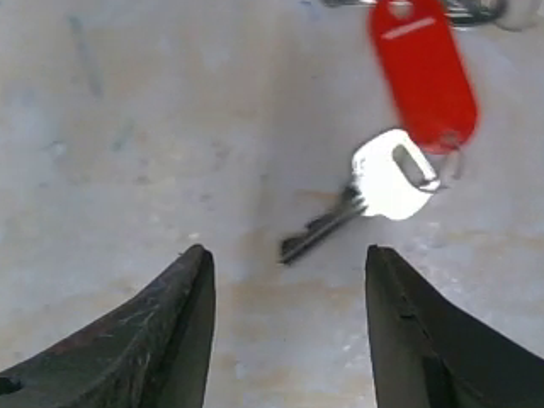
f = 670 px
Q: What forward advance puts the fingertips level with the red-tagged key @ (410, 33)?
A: Roughly 7.0 centimetres.
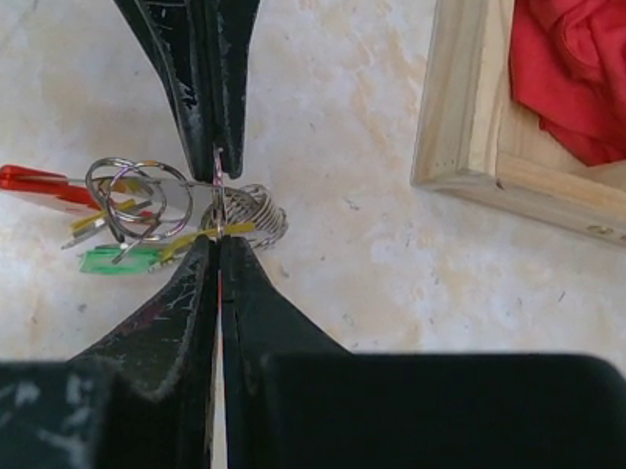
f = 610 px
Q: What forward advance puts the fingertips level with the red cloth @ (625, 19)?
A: Roughly 19.2 centimetres.
